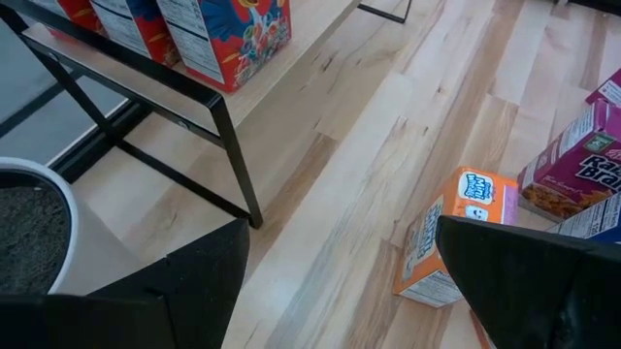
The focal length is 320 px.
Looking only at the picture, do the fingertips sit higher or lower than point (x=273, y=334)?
higher
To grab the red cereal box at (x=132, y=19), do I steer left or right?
left
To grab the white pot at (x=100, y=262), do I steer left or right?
left
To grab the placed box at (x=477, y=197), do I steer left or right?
right
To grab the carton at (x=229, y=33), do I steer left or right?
left
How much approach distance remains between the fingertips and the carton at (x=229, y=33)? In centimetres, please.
10.5 centimetres
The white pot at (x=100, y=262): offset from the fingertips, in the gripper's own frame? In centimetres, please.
14.2 centimetres left, 5.9 centimetres down, 6.6 centimetres forward
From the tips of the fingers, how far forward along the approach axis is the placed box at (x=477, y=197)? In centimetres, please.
8.9 centimetres
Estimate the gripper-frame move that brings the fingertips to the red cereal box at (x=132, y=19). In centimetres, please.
11.6 centimetres left, 8.0 centimetres up, 10.6 centimetres forward
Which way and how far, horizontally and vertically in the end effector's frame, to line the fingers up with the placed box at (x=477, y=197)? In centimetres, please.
9.6 centimetres right, 2.5 centimetres down
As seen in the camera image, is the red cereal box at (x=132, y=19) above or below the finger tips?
above
